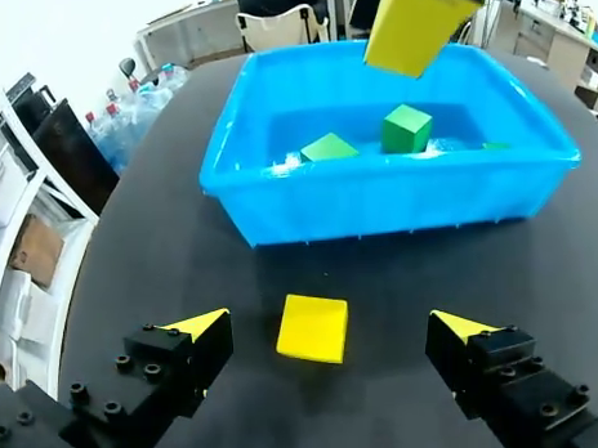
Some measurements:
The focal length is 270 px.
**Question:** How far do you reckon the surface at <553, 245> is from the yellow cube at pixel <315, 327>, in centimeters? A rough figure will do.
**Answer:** About 19cm apart.

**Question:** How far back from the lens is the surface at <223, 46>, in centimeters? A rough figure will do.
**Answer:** 213cm.

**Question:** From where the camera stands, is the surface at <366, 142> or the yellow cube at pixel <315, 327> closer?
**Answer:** The yellow cube at pixel <315, 327> is the nearer one.

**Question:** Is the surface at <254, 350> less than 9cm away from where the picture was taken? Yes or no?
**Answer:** no

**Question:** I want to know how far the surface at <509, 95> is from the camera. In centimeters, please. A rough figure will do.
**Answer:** The camera is 15cm from the surface at <509, 95>.

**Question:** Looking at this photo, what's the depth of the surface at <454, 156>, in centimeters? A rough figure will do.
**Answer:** 11cm or so.

